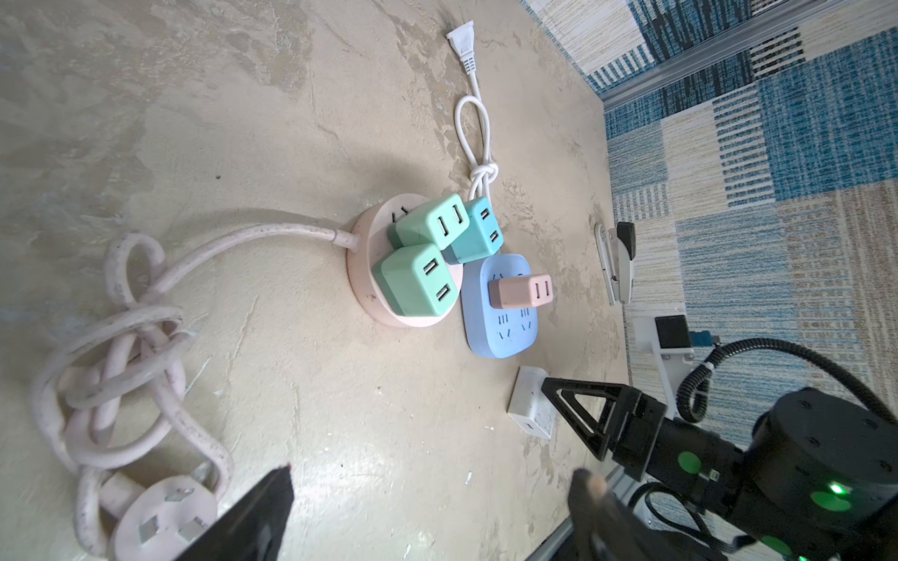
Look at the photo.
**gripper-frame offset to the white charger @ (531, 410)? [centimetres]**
right by 11.1 centimeters, down by 19.1 centimeters and forward by 17.8 centimeters

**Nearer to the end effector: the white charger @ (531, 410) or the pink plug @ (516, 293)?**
the pink plug

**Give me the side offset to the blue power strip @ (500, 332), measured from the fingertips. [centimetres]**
right by 7.2 centimeters

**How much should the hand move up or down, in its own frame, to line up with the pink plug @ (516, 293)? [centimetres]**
down by 5.6 centimeters

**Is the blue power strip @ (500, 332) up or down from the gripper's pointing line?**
down

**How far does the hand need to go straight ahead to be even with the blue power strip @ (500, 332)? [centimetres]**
19.4 centimeters

